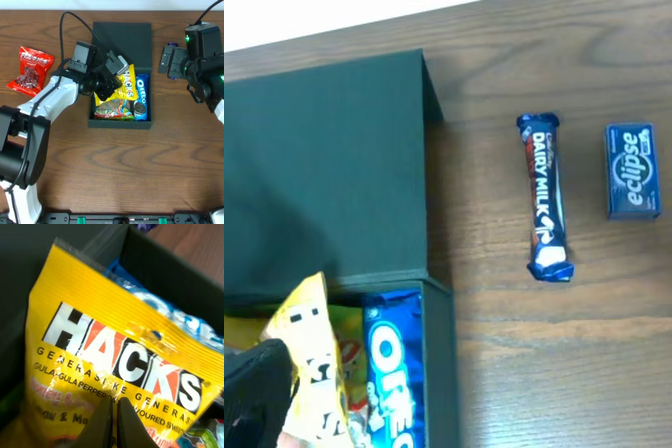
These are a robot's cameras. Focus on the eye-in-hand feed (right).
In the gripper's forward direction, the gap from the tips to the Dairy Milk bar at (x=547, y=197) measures 0.225 metres.
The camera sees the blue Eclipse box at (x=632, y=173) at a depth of 0.320 metres.
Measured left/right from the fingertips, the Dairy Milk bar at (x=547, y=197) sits 0.049 metres to the right.
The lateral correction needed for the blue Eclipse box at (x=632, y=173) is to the right.
